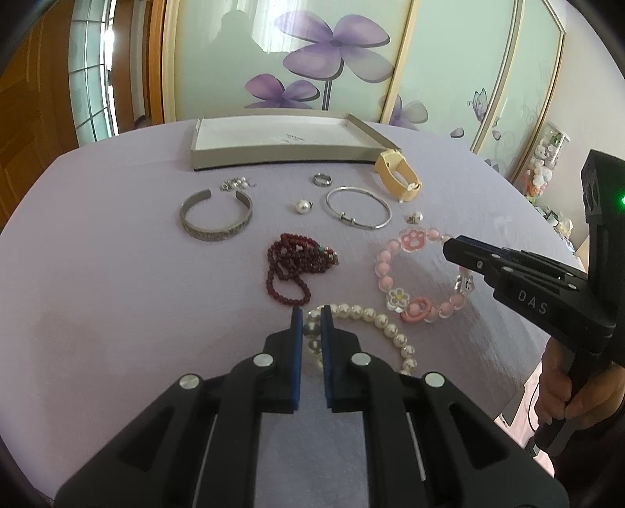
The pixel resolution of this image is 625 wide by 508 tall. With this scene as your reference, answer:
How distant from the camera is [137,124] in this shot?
95.54 inches

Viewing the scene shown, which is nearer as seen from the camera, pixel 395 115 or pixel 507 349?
pixel 507 349

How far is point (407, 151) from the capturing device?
41.8 centimetres

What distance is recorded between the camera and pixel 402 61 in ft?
2.157

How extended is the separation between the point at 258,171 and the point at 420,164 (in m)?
0.291

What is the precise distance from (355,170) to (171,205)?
0.230 m

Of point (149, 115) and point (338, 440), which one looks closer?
point (338, 440)

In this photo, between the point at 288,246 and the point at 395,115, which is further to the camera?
the point at 395,115

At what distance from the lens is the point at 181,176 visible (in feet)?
0.786

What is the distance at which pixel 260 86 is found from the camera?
641 mm

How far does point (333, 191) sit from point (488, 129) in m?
1.514

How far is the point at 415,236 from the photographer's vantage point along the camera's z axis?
0.201m

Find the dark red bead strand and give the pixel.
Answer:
(297, 266)

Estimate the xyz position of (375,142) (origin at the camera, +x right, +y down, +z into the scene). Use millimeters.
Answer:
(113, -198, 378)

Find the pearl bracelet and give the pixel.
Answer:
[378, 322]

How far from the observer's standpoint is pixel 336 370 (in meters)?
0.072

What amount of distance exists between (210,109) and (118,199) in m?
0.625

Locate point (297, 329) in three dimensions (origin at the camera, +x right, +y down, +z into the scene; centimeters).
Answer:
(-0.6, 3.1, 9.7)

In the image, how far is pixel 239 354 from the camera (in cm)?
12.7
